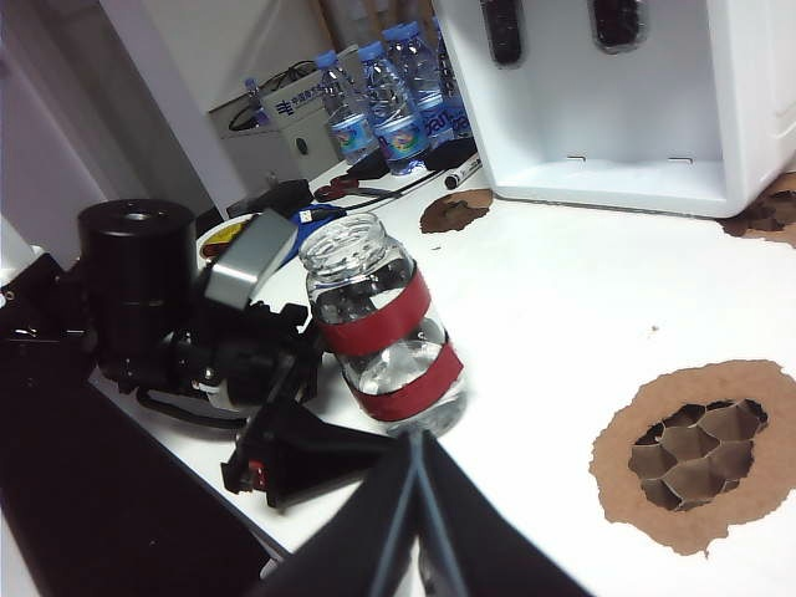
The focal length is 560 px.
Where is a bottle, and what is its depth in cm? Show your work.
Location: (399, 131)
Opposite edges: (365, 46), (414, 167)
Size in pixels = sqrt((414 - 365)^2 + (167 - 46)^2) = 131 px
True size ≈ 16.1 cm
Distance from the camera = focal length * true size / size in pixels = 560 * 16.1 / 131 = 68.8 cm
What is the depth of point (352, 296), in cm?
27.1
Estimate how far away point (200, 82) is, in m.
2.308
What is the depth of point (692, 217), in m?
0.413
